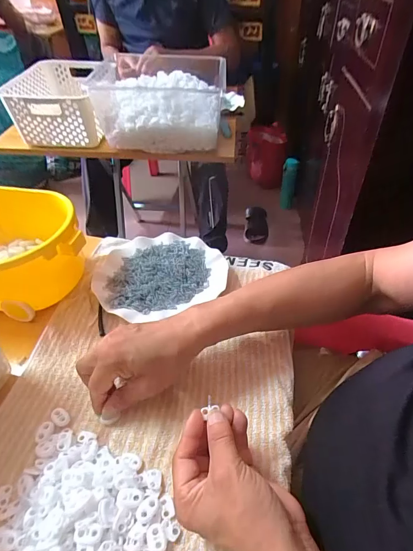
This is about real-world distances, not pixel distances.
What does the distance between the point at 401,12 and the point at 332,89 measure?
619 millimetres

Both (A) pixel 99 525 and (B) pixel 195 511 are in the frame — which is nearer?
(B) pixel 195 511

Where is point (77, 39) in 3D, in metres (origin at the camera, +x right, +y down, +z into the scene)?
(-0.582, -1.075, 1.749)

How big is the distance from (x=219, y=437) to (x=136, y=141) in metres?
0.75

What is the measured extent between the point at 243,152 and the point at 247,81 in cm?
44.8

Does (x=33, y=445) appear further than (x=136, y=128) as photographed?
No

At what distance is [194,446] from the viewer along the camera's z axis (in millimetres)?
274

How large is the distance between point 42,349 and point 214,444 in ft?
0.89

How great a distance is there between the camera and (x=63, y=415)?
354 millimetres

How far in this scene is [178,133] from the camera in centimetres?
82.4

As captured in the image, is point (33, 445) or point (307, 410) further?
point (307, 410)

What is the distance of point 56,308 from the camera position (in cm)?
47.4

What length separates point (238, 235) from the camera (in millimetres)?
1418

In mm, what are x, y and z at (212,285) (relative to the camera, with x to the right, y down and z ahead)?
(11, 18, 490)

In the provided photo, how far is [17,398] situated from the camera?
1.225ft

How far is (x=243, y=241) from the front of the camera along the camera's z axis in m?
1.41

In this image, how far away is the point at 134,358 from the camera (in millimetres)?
318

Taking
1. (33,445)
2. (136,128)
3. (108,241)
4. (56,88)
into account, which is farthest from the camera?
(56,88)

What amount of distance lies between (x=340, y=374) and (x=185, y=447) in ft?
0.84

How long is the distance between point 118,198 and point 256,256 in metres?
0.58

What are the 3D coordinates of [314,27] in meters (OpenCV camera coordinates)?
(0.380, -0.838, 1.202)

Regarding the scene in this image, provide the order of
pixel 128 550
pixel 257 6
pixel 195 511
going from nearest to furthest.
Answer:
pixel 195 511, pixel 128 550, pixel 257 6

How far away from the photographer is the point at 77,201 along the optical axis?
201.4 centimetres
